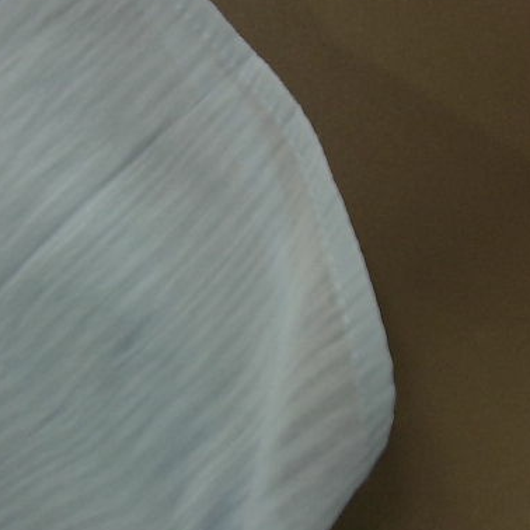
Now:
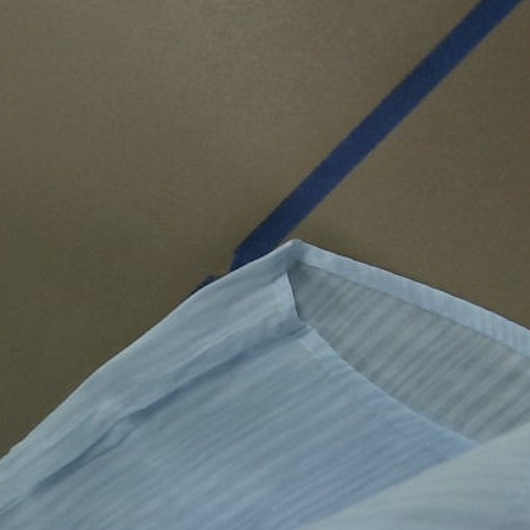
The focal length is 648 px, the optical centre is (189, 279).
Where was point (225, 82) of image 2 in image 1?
out of view
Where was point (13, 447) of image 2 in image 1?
out of view
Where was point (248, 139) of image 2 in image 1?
out of view
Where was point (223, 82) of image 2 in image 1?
out of view
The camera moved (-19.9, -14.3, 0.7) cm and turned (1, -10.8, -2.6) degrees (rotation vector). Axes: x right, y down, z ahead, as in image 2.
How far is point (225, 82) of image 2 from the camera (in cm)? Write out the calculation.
Same point in image 1: out of view, so can't triangulate
Depth ≈ 24.0 cm
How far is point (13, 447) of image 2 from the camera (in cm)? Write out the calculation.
Same point in image 1: out of view, so can't triangulate
Depth ≈ 24.1 cm
